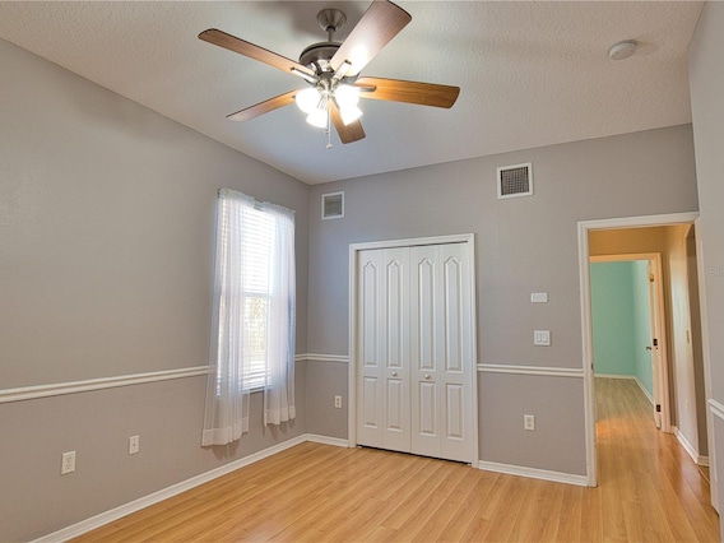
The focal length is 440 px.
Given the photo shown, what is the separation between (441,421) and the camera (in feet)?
13.9

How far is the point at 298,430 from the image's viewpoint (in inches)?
185

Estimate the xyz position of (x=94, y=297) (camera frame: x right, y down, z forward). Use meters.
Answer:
(-1.74, 0.17, 2.78)

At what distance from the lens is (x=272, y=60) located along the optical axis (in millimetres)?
2045

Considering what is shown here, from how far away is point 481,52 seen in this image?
2.56 m

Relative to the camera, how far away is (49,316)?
2531 mm

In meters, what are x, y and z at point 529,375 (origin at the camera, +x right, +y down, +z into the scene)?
(1.46, 0.91, 3.88)

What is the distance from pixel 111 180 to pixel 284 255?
5.98 ft

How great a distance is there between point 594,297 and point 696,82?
8.15 meters

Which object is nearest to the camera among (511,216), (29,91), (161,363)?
(29,91)

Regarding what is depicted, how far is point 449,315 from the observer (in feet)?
14.1

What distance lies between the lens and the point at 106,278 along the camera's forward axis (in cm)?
286

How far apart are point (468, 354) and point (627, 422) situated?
2.97 metres

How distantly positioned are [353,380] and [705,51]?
377 centimetres

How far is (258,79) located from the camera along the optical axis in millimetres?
2808

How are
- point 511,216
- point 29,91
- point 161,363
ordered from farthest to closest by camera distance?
point 511,216 → point 161,363 → point 29,91

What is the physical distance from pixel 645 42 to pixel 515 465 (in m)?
3.28

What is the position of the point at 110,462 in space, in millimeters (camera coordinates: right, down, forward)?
(-1660, 1256, 2822)

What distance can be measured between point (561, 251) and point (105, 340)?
11.9 ft

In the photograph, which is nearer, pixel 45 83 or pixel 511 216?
pixel 45 83

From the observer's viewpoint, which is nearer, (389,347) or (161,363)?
(161,363)

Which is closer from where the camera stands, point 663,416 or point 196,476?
point 196,476

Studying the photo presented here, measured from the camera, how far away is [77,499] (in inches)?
103
